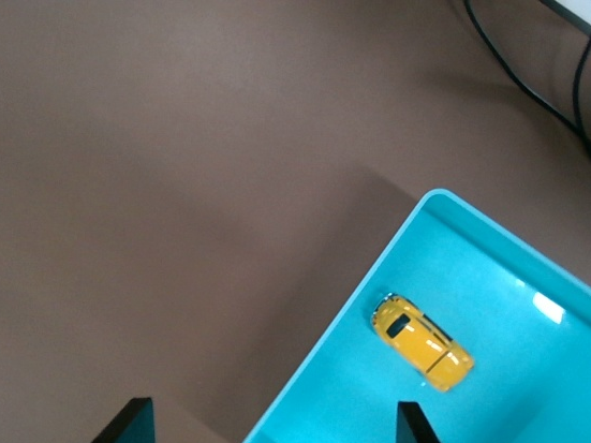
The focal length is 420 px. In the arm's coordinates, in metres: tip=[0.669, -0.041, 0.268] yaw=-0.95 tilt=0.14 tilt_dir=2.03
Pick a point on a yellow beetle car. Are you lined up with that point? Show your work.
Yellow beetle car: pixel (404, 327)
Going straight down, the gripper lands at: (330, 291)
Offset right in the picture: about 0.073 m
Offset up in the picture: about -0.027 m
Picture right, in the arm's axes = (cos(yaw), sin(yaw)) = (cos(-0.95), sin(-0.95)) = (0.582, -0.813)
Picture up, in the arm's axes = (-sin(yaw), cos(yaw)) = (0.813, 0.582)
Move = offset right * picture right + offset up * picture up = 0.073 * (0.582, -0.813) + (-0.027) * (0.813, 0.582) = (0.021, -0.075) m
Target = tip + move = (0.669, -0.041) + (0.021, -0.075) = (0.690, -0.116) m
Length of the move = sqrt(0.021^2 + (-0.075)^2) = 0.078 m
Lined up (within 0.02 m)? 0.078 >= 0.02, so no
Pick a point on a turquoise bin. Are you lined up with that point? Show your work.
Turquoise bin: pixel (550, 402)
Going straight down, the gripper lands at: (330, 291)
Offset right in the picture: about 0.208 m
Offset up in the picture: about -0.096 m
Picture right, in the arm's axes = (cos(yaw), sin(yaw)) = (cos(-0.95), sin(-0.95)) = (0.582, -0.813)
Picture up, in the arm's axes = (-sin(yaw), cos(yaw)) = (0.813, 0.582)
Move = offset right * picture right + offset up * picture up = 0.208 * (0.582, -0.813) + (-0.096) * (0.813, 0.582) = (0.043, -0.225) m
Target = tip + move = (0.669, -0.041) + (0.043, -0.225) = (0.712, -0.266) m
Length of the move = sqrt(0.043^2 + (-0.225)^2) = 0.229 m
Lined up (within 0.02 m)? 0.229 >= 0.02, so no
